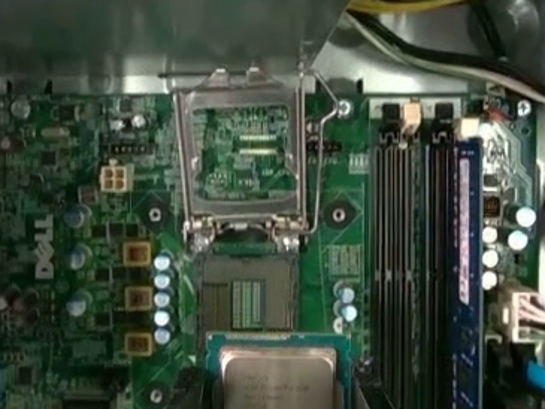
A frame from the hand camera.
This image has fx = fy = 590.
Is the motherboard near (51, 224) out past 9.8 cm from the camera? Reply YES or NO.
YES.
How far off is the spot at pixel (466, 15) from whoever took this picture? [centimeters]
24.7
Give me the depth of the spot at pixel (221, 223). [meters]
0.239
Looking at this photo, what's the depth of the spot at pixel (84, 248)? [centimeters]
24.2
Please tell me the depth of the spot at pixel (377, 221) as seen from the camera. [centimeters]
24.3
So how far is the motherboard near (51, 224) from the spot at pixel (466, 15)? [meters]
0.194
